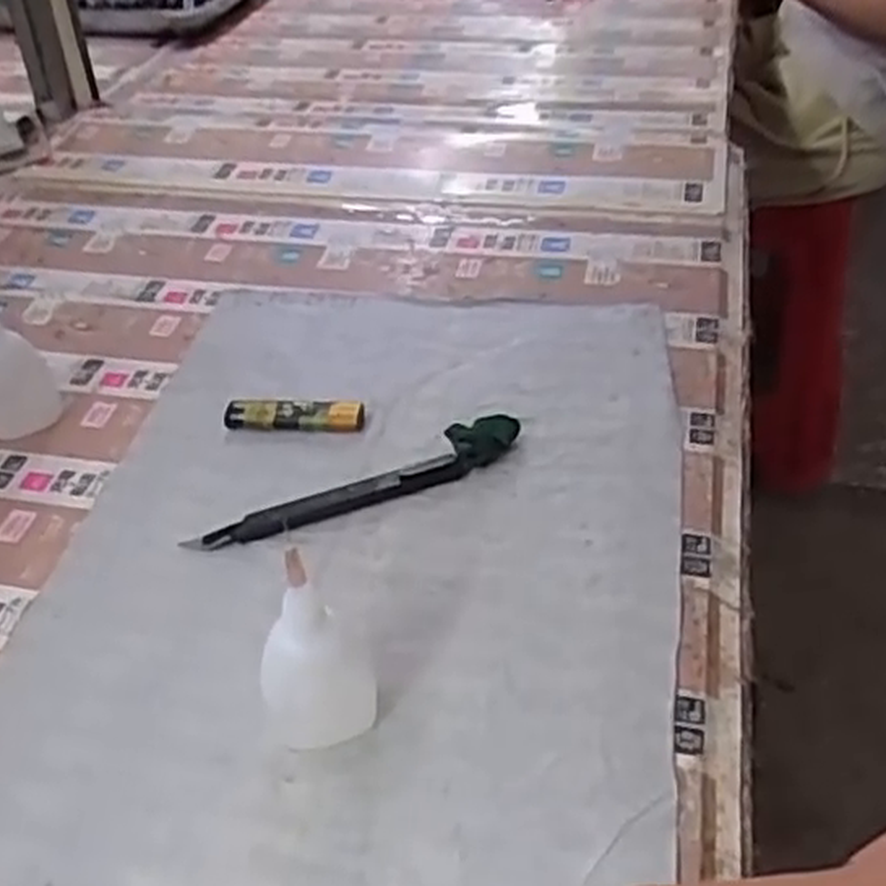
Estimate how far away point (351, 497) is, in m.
0.517
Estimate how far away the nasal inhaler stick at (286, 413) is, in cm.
57.7
